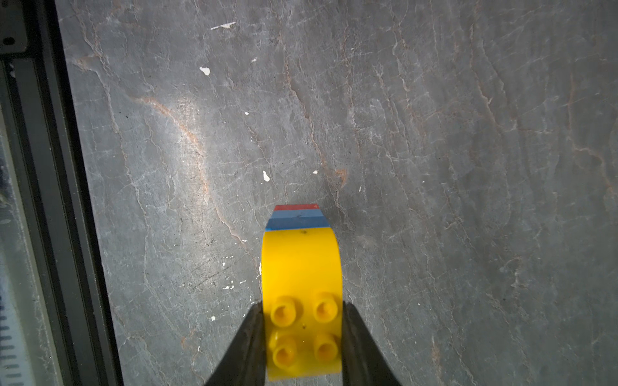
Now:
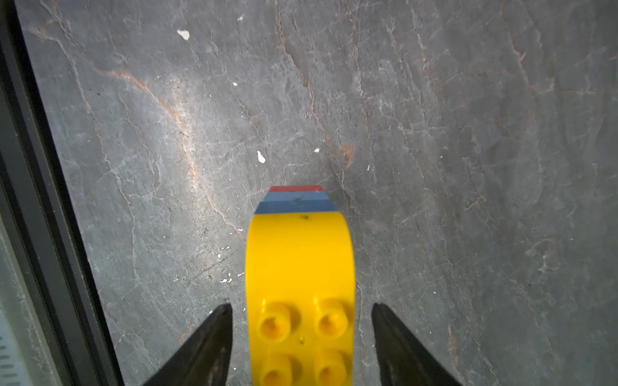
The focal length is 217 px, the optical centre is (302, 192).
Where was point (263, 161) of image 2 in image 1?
[267, 180]
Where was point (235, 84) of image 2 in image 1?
[246, 113]
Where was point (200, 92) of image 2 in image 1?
[215, 118]
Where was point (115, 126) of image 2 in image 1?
[139, 145]
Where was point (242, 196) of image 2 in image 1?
[247, 210]
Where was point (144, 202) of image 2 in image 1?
[158, 213]
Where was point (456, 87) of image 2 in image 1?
[435, 124]
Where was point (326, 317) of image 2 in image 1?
[322, 306]
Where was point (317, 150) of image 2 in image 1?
[315, 171]
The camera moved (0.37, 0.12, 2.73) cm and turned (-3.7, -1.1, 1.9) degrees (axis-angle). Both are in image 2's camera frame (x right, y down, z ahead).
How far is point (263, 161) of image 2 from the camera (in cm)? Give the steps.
Match in image 1: (267, 180)
Lens distortion: small
Corrected for the turn = (267, 180) rotated by (3.7, 1.1, -1.9) degrees = (270, 167)
Shift in x = 270 - 263 = 7 px, too small to triangulate
Estimated depth ≈ 20.7 cm
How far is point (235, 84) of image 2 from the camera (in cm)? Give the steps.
Match in image 1: (246, 113)
Lens distortion: small, but non-square pixels can throw off triangulation
Estimated depth ≈ 19.5 cm
